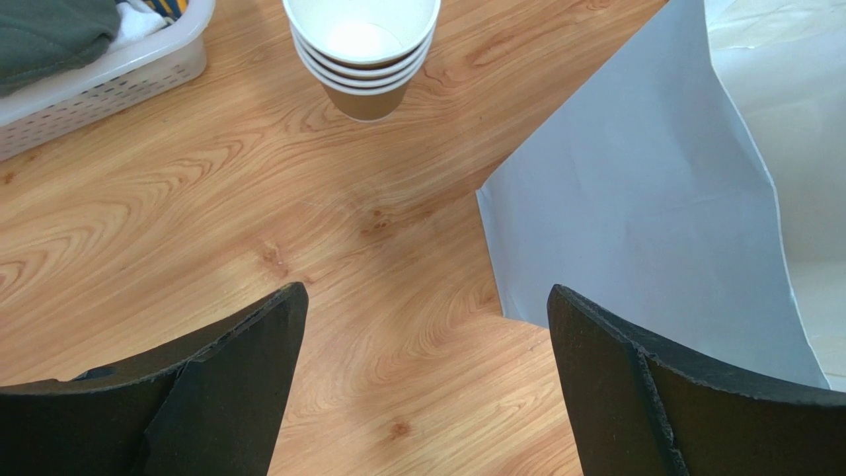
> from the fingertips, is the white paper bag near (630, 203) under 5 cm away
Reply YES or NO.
NO
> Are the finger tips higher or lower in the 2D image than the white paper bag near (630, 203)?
lower
